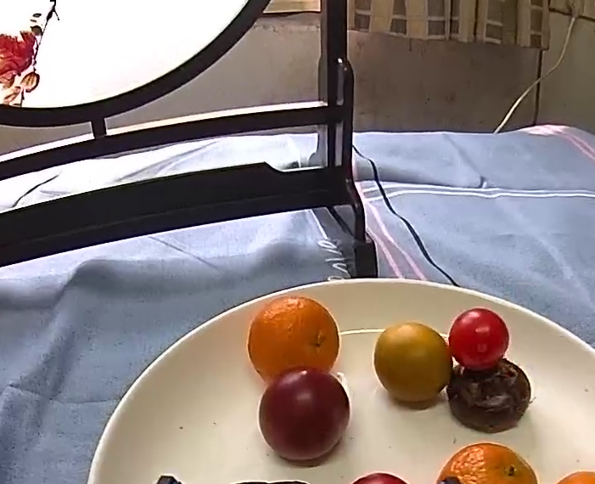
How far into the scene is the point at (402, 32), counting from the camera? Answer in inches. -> 34.7 inches
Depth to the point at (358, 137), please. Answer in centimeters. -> 61.7 centimeters
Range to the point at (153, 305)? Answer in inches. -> 13.6 inches
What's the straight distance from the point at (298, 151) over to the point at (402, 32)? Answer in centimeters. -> 46.8 centimeters
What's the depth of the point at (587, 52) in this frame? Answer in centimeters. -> 107.7 centimeters
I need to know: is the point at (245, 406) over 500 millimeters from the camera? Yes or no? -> no
